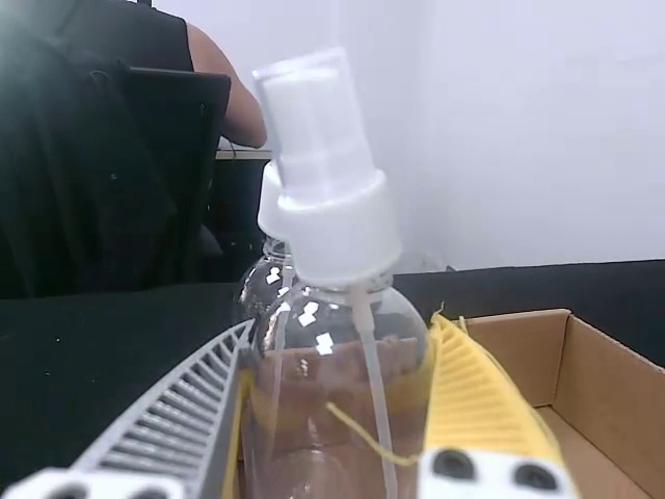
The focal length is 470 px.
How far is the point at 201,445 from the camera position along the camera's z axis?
0.277ft

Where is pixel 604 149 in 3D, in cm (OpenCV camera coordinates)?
(48.9, -16.3, 81.7)

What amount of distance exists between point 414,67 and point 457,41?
8.89 inches

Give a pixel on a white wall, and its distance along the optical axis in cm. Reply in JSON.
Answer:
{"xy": [540, 125], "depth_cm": 96.9}

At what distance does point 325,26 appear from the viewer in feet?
4.973

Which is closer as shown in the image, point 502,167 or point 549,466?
point 549,466

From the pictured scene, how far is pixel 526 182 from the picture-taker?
102.4cm

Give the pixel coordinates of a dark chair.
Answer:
[157, 167]

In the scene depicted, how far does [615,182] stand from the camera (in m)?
0.798

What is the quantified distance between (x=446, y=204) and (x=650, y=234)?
2.138 ft

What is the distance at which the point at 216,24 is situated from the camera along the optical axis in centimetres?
160.6

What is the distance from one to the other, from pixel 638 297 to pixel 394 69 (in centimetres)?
125.8

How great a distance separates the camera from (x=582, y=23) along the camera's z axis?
0.850 metres

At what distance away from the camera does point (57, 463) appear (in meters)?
0.198

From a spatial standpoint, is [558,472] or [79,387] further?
[79,387]

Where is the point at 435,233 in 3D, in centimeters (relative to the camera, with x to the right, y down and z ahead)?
(34.9, -3.1, 142.7)

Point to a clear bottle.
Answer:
(313, 355)

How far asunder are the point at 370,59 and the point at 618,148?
0.902 metres

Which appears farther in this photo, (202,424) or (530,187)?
(530,187)

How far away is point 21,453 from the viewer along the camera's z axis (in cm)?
20.2
